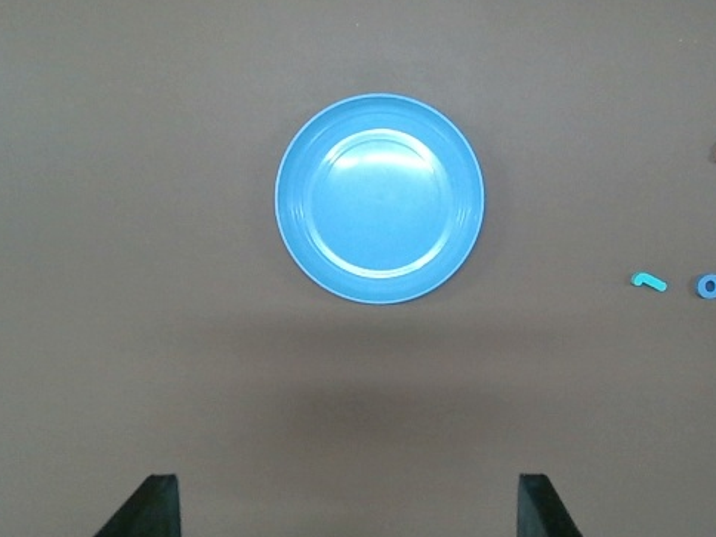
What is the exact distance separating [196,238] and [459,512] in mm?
391

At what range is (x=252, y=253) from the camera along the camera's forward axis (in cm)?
57.7

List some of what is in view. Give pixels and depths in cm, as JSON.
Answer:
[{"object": "blue plate", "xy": [379, 198], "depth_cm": 56.0}]

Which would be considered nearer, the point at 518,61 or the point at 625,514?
the point at 518,61

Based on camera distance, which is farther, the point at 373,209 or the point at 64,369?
the point at 64,369

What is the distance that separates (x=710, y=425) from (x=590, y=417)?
0.12 meters

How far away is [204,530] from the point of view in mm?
615

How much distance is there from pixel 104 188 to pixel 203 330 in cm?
17.1

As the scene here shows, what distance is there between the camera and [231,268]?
580mm

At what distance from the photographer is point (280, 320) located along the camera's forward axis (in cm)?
58.4

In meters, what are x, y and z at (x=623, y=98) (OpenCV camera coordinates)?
(0.255, -0.164, 0.536)

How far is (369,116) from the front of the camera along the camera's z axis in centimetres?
54.7

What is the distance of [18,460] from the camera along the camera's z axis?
621mm

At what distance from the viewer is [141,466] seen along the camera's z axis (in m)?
0.61

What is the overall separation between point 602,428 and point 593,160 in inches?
10.71

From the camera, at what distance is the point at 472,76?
0.54 meters

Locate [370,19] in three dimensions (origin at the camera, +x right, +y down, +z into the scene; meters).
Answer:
(0.012, -0.236, 0.543)
